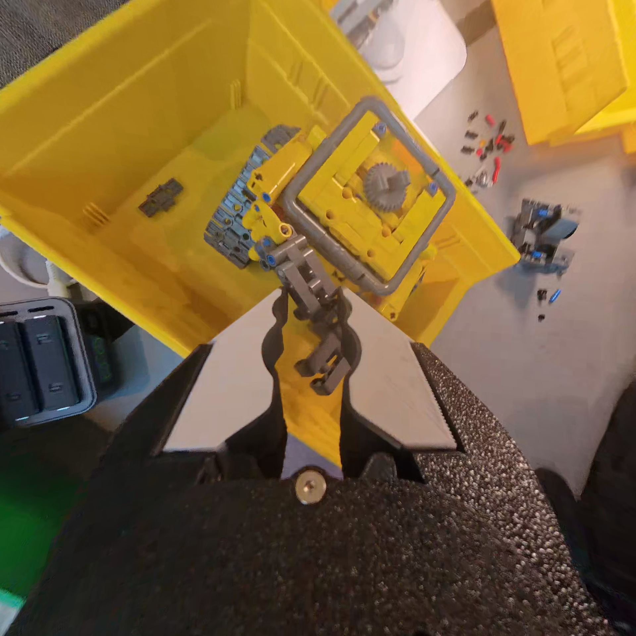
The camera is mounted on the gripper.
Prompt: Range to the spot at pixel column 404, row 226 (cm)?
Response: 16.3 centimetres

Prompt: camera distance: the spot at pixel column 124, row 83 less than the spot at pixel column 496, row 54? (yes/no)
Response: yes

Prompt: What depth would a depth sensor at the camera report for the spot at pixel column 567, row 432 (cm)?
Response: 38.6 centimetres

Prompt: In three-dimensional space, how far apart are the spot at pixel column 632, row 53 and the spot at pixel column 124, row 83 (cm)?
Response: 63.8 centimetres

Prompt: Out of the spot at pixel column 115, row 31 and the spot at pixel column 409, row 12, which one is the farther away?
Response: the spot at pixel column 409, row 12

